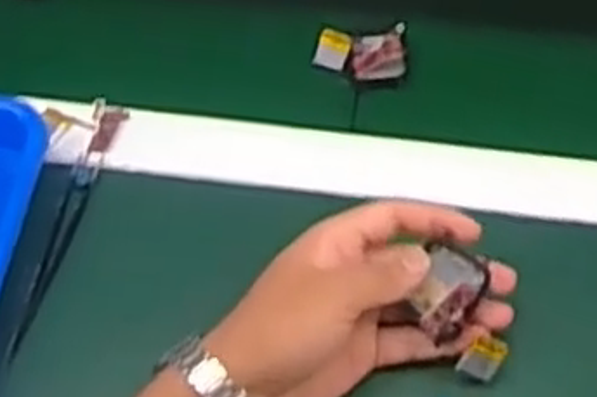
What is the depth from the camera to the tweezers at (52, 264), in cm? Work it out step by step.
Edge pixels: (90, 149), (14, 357)
Actual span parallel to the image plane: about 12.1 cm
Span in pixels = sqrt((90 - 14)^2 + (357 - 149)^2) = 221 px
Focal length: about 1130 px
Depth = focal length * actual span / span in pixels = 1130 * 12.1 / 221 = 61.9 cm
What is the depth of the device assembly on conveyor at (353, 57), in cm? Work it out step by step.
Edge pixels: (312, 58), (407, 51)
Actual span parallel to the image plane: about 5.9 cm
Span in pixels = sqrt((407 - 312)^2 + (58 - 51)^2) = 95 px
Depth = focal length * actual span / span in pixels = 1130 * 5.9 / 95 = 70.2 cm
